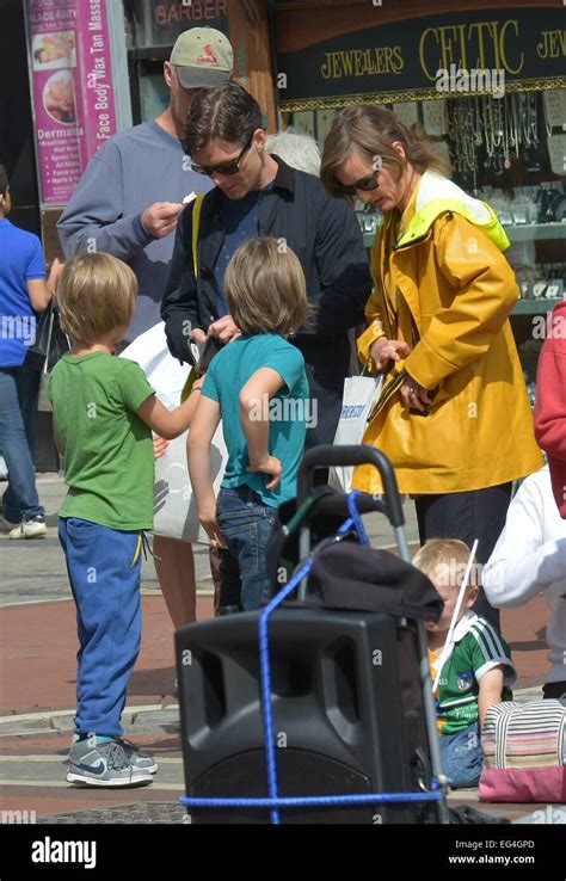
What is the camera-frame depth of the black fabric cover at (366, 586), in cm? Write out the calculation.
Edges: (306, 583), (442, 600)
Real size across the view ~ 28.8 cm
Apparent size = sqrt((442 - 306)**2 + (600 - 583)**2) = 137 px
Focal length ~ 3040 px
Distance from the camera = focal length * real size / apparent size = 3040 * 28.8 / 137 = 639.1 cm
